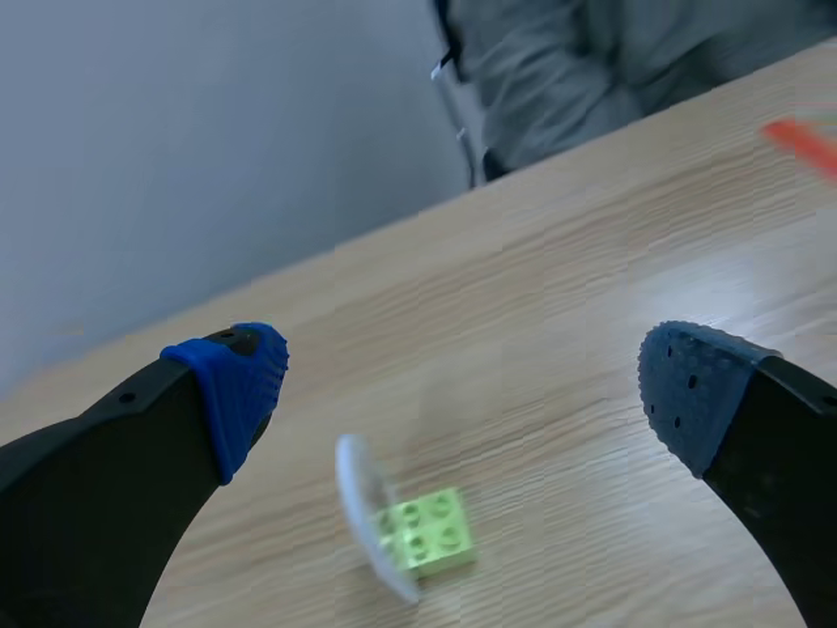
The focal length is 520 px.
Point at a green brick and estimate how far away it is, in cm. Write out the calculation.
Position in the image: (428, 523)
Opposite edges: (414, 500), (438, 572)
Span in pixels = √((438 - 414)² + (572 - 500)²) = 76 px
Physical span ≈ 3.6 cm
Depth = focal length × physical span / span in pixels = 520 × 3.6 / 76 = 24.6 cm
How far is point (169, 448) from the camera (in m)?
0.083
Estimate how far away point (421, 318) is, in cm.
36.3
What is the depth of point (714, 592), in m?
0.217
